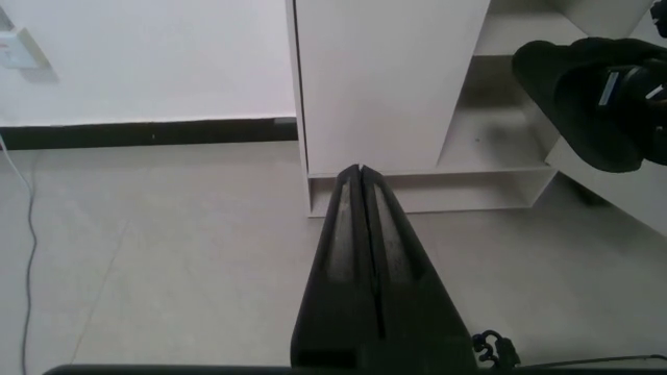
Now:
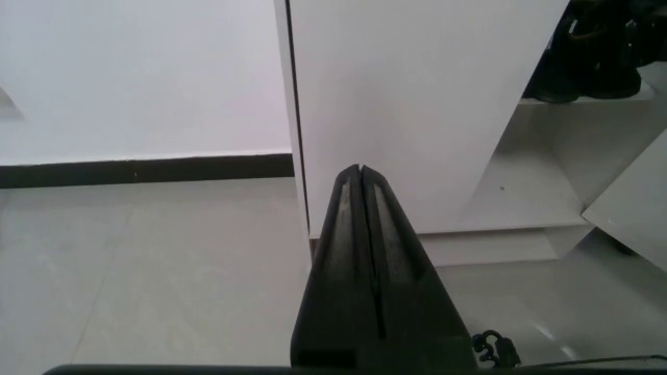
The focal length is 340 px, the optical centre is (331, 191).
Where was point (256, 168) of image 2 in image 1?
[261, 131]
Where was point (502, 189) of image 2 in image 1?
[475, 140]
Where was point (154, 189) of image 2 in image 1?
[170, 150]
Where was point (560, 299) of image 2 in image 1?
[527, 239]
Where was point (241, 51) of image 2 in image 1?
[250, 21]
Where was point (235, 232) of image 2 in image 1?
[242, 185]
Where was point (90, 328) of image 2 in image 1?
[117, 261]
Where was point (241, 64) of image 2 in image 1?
[250, 32]
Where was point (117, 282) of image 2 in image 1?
[139, 225]
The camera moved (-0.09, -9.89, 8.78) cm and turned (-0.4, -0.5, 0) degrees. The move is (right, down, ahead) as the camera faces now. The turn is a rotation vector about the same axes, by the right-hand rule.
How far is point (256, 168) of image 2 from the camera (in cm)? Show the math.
Same point in image 1: (261, 131)
Lens distortion: small
Corrected for the turn = (261, 131) rotated by (0.4, 0.5, 0) degrees = (264, 129)
Parallax in y = 129 − 168 = -39 px
Pixels from centre = 129 − 191 = -62 px
Depth = (focal length × move down − pixels from centre × move ahead) ÷ parallax = (340 × (-9.89) − (-62) × 8.78) ÷ (-39) = (-3362.6 − (-544.36)) ÷ (-39) = -2818.24 ÷ (-39) = 72.3 cm
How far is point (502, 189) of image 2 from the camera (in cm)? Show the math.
Same point in image 1: (475, 140)
Lens distortion: small
Corrected for the turn = (475, 140) rotated by (0.4, 0.5, 0) degrees = (479, 137)
Parallax in y = 137 − 189 = -52 px
Pixels from centre = 137 − 191 = -54 px
Depth = (focal length × move down − pixels from centre × move ahead) ÷ parallax = (340 × (-9.89) − (-54) × 8.78) ÷ (-52) = (-3362.6 − (-474.12)) ÷ (-52) = -2888.48 ÷ (-52) = 55.5 cm
